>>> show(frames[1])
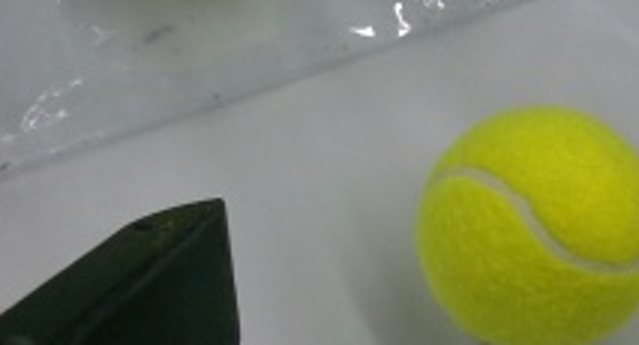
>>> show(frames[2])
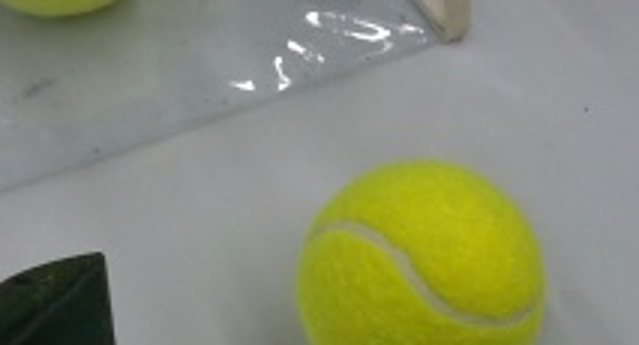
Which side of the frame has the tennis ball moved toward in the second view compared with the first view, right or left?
left
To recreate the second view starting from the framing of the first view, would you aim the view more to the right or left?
right
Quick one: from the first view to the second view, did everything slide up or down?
down
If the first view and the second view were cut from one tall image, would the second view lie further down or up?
up
